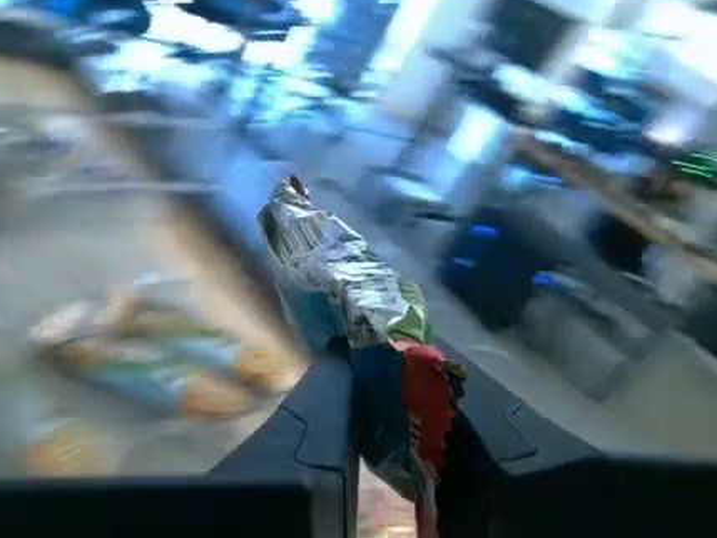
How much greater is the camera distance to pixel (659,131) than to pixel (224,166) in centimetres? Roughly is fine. 224 cm
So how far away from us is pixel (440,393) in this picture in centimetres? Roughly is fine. 8 cm
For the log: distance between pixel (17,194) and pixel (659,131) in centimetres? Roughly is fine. 309 cm
